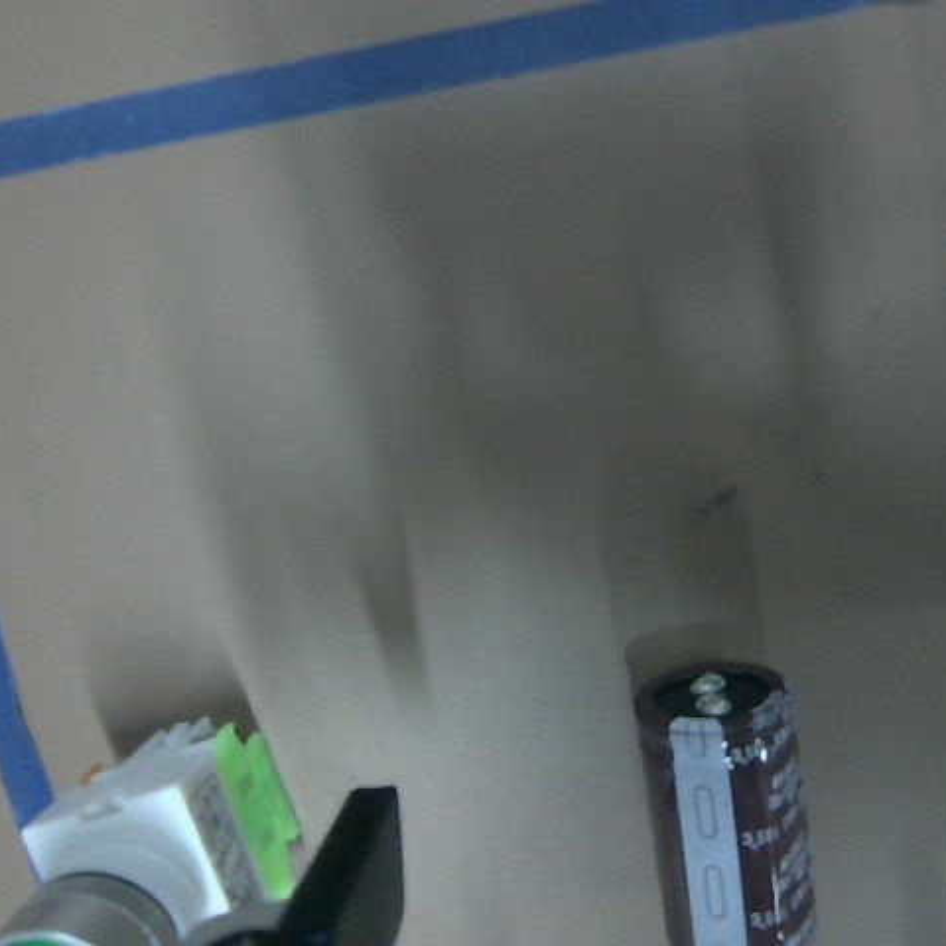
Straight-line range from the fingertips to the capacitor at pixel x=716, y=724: 0.6in.
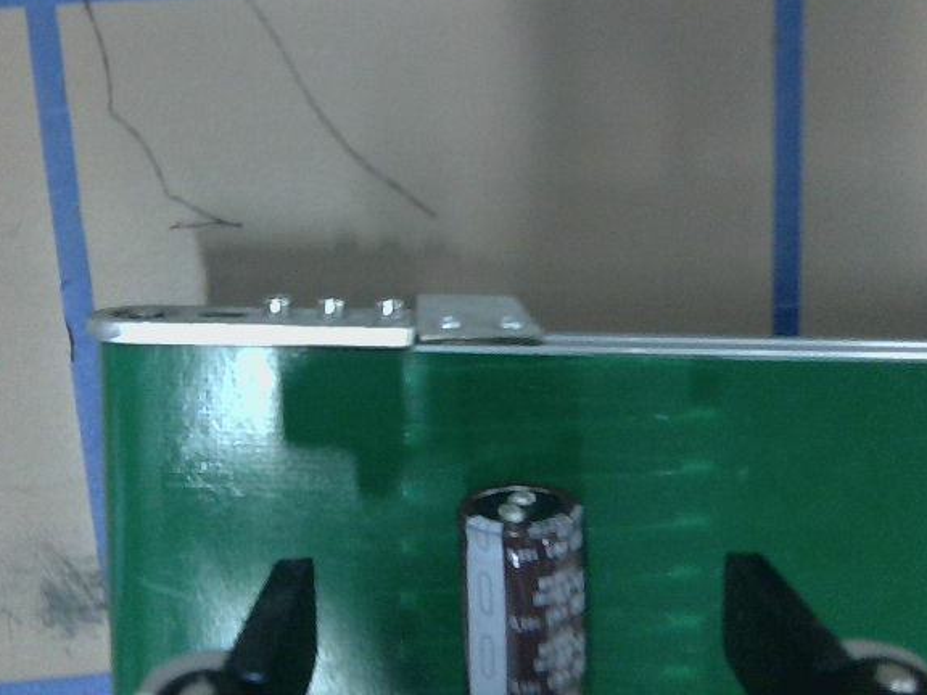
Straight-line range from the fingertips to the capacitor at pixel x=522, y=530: 0.8in.
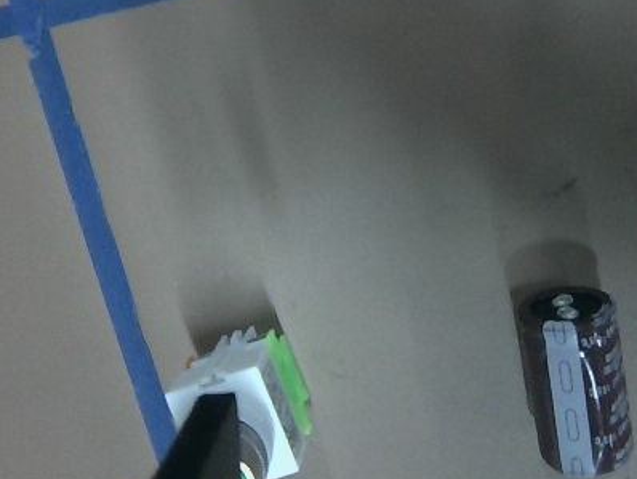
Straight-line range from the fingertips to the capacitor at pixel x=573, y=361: 2.6in.
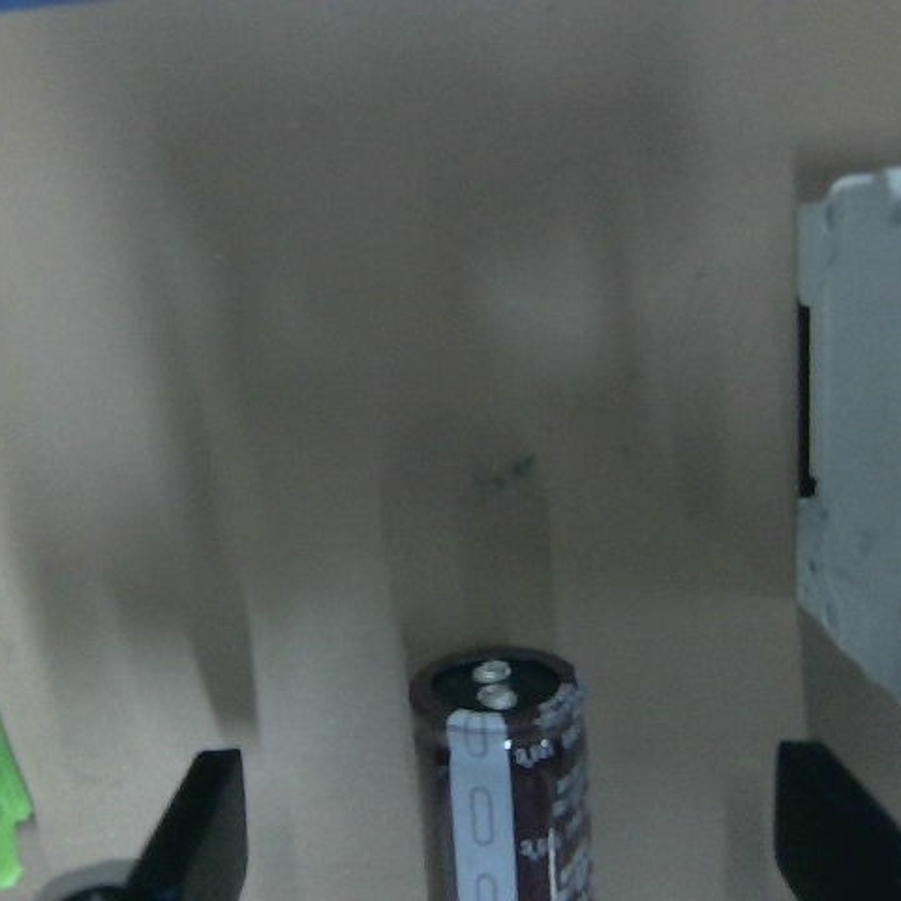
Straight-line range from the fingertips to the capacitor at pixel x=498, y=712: 1.1in.
